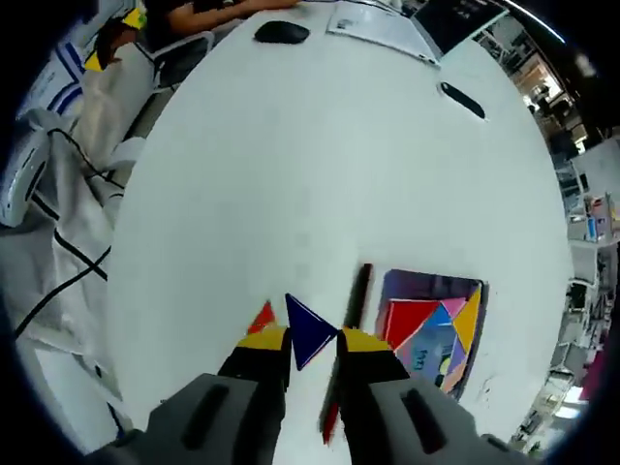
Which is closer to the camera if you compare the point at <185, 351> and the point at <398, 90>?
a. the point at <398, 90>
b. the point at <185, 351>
b
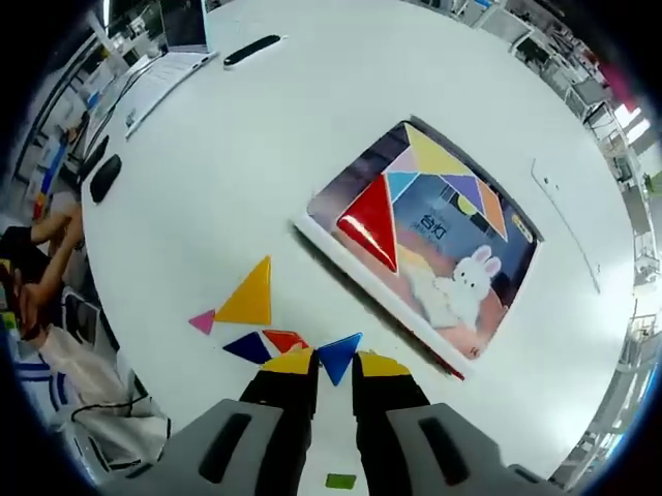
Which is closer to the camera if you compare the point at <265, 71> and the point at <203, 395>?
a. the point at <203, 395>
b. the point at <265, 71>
a
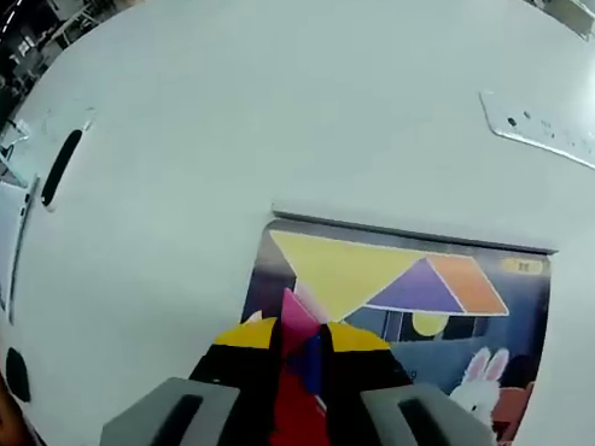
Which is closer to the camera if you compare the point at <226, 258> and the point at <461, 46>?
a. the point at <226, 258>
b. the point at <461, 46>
a
